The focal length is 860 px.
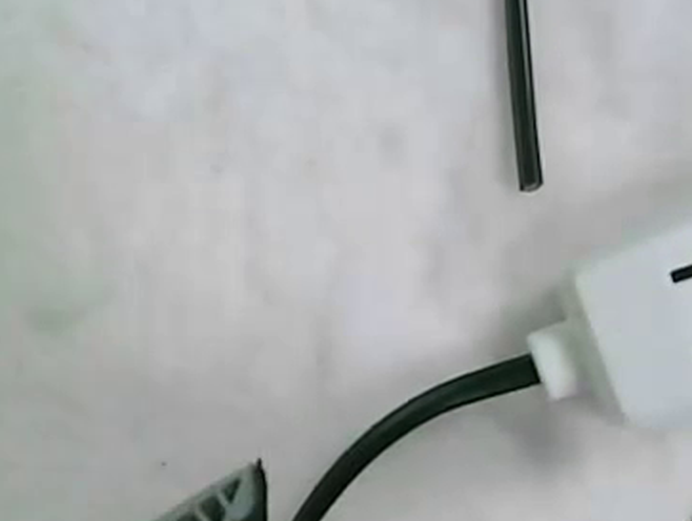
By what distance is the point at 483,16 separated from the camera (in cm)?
15.6

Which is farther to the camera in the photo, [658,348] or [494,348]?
[494,348]

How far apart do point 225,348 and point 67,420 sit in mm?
34

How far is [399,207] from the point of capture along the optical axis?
0.155 meters

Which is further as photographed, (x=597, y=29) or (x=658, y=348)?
(x=597, y=29)

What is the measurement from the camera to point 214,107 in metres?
0.163

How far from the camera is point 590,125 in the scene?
151 millimetres

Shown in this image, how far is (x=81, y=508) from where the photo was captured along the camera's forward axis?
0.158 m

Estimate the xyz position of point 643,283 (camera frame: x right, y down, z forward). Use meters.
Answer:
(0.044, 0.004, 0.129)

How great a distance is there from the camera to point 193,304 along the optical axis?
0.159 metres

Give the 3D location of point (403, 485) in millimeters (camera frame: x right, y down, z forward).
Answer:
(10, 39, 148)

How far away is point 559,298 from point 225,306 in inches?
2.34

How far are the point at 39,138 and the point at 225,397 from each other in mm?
63

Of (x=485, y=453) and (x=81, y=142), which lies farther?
(x=81, y=142)

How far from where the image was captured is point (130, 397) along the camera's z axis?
159 mm

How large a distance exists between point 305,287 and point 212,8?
5.5 cm

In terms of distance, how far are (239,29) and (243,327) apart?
0.181 ft

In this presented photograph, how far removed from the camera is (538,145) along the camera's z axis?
149 mm

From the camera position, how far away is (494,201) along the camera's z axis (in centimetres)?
15.2

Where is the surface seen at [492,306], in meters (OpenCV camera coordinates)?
(0.025, 0.008, 0.150)

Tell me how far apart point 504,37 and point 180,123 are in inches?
2.39
